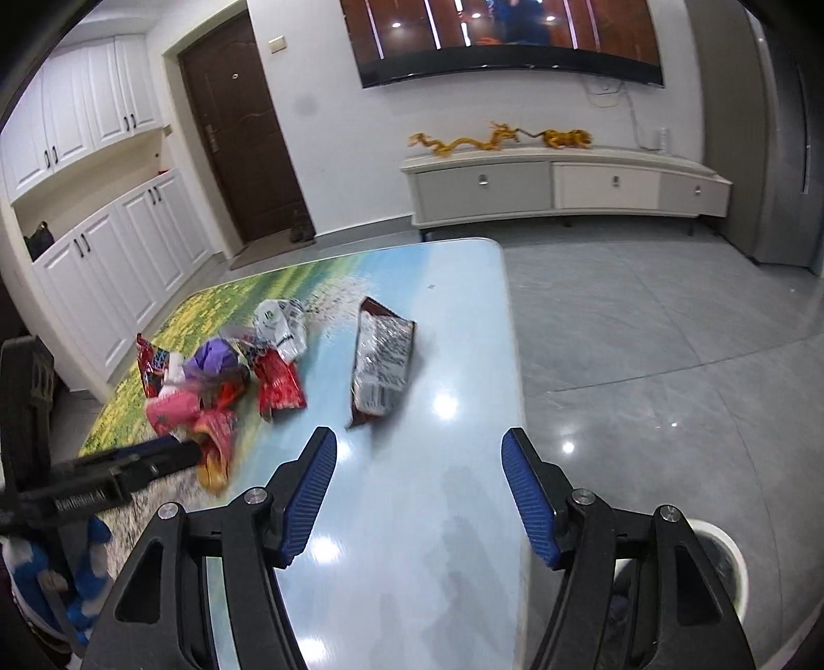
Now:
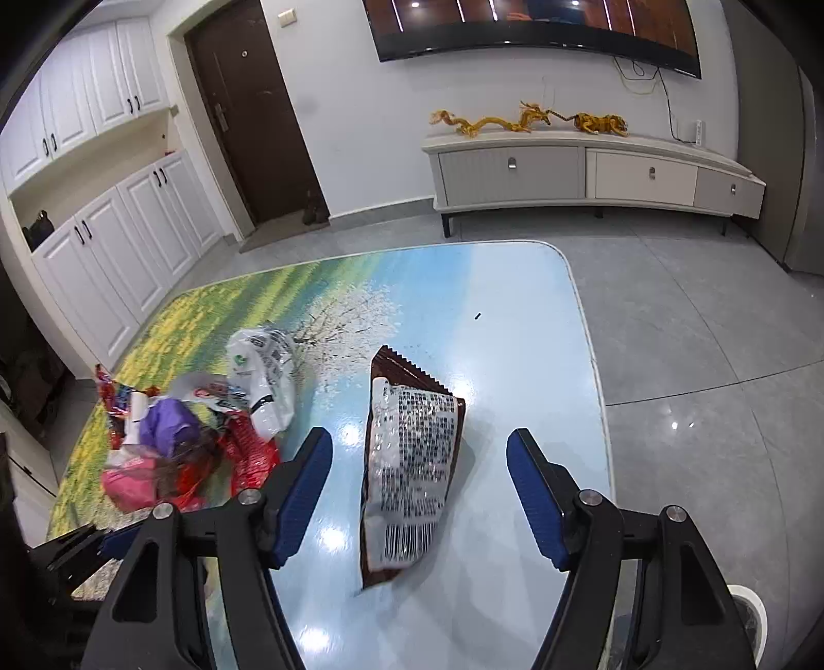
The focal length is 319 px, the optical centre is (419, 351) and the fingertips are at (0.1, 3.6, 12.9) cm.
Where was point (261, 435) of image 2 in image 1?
[283, 361]
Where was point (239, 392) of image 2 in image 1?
[265, 340]
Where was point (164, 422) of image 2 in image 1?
[213, 352]
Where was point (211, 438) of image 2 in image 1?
[244, 369]
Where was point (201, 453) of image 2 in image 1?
[237, 377]
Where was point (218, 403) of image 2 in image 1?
[250, 346]
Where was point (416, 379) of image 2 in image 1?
[386, 313]
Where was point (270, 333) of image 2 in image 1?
[289, 300]
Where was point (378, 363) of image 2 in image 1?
[363, 305]
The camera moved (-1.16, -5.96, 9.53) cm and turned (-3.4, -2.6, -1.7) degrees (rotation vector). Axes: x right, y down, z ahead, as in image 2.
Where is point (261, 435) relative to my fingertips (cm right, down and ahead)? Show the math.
Match in image 1: (283, 361)
Lens distortion: too large to triangulate
Estimated depth ≈ 16.5 cm
Right of the camera ≈ -9.2 cm
Down from the camera ≈ 4.9 cm
From the fingertips = (right, down, depth) − fingertips = (-9.2, 4.9, 16.5) − (0.1, 3.6, 12.9) = (-9.3, 1.3, 3.6) cm
Between the fingers? no
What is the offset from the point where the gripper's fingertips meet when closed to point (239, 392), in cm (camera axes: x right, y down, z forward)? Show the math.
Match in image 1: (265, 340)
Lens distortion: too large to triangulate
Estimated depth ≈ 18.7 cm
Right of the camera ≈ -12.0 cm
Down from the camera ≈ 2.7 cm
From the fingertips = (right, down, depth) − fingertips = (-12.0, 2.7, 18.7) − (0.1, 3.6, 12.9) = (-12.1, -0.9, 5.8) cm
Between the fingers? no
